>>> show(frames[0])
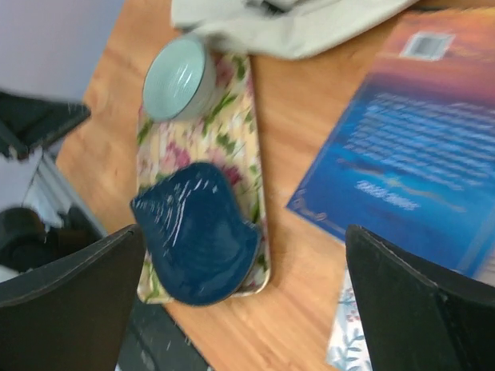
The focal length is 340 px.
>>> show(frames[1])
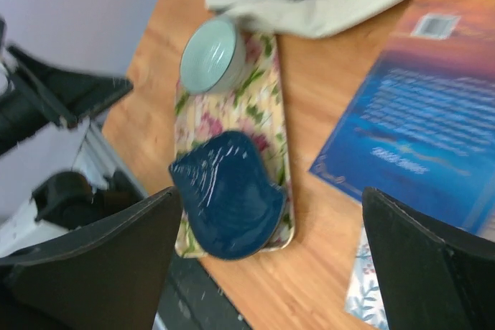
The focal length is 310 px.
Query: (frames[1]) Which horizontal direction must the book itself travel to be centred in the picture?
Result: left
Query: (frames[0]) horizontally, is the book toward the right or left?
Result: right
